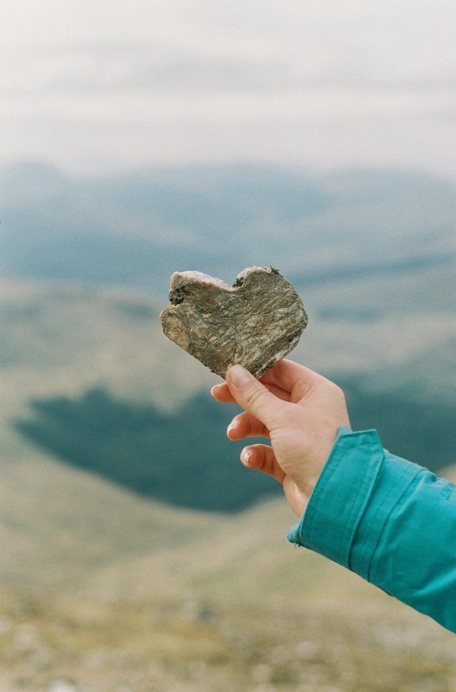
### Estimate the heart shaped stone at (234,319)'s real width, not how big it looks in the image. (Unit: inches) Leave out the unit.
5.0

### depth from camera for the heart shaped stone at (234,319)
(Unit: inches) Leave out the unit.
43.7

### Roughly how far is the heart shaped stone at (234,319) from the jacket cuff at (353,500) in the actual scene (inches)? Leave out the unit.
12.6

